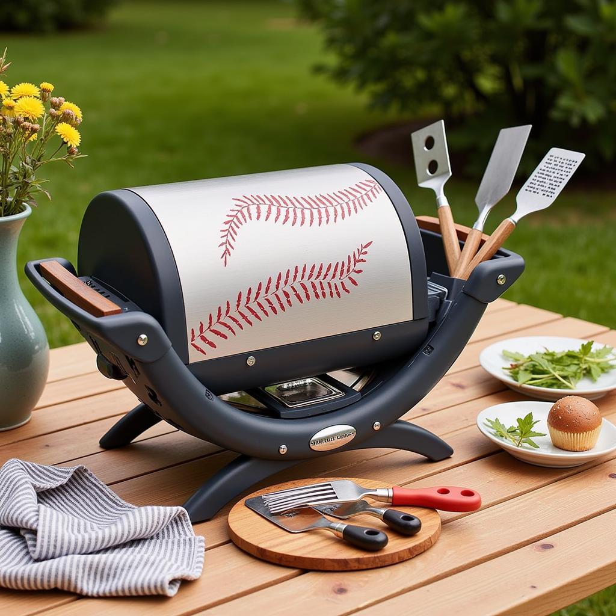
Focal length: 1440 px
**Question:** Need depth of the herb garnish at pixel <517, 431> from the camera. In m, please. Round it. Return JSON.
**Answer:** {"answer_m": 1.9}

**Question:** Depth to the white grill lid, please. In m, please. Round it. Return JSON.
**Answer:** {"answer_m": 1.7}

**Question:** the depth at the barbecue spatula at pixel <380, 494> (m)? Round it. Return JSON.
**Answer:** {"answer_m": 1.7}

**Question:** Along the viewing direction, how far away is point <3, 319> (m)? Round it. Return JSON.
**Answer:** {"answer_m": 2.0}

**Question:** So how far away from us is the grill base stand in this picture (m)? Round it. Return JSON.
**Answer:** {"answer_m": 1.8}

**Question:** What distance is point <492, 444> from the camera at (m)? Round it. Return JSON.
**Answer:** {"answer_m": 2.0}

**Question:** What's the length of the vector from the herb garnish at pixel <517, 431> to the white grill lid at pixel <283, 258> (m)? Round it. Return JSON.
**Answer:** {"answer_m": 0.4}

**Question:** Depth estimate for point <270, 405>, please. In m, please. Round it. Return JSON.
**Answer:** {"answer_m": 1.8}

